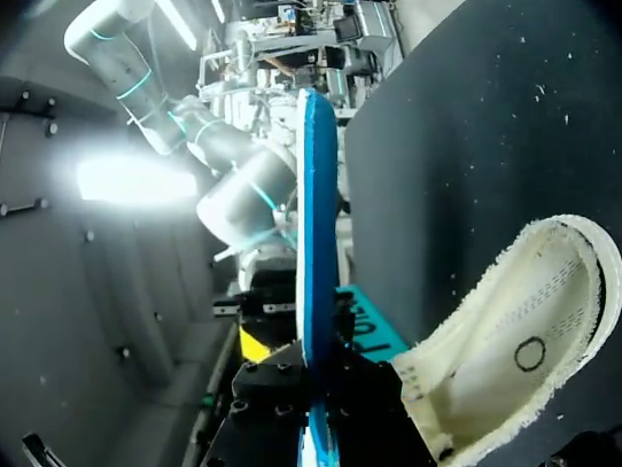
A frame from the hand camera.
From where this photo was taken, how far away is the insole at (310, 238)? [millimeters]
About 75 millimeters from the camera.
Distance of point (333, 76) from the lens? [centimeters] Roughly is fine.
260 centimeters from the camera.
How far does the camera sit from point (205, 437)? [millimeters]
It's about 2270 millimeters away.
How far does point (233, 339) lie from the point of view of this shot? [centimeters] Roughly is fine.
Point (233, 339) sits about 403 centimeters away.
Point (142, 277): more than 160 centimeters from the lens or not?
Yes
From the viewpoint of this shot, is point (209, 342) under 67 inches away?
No
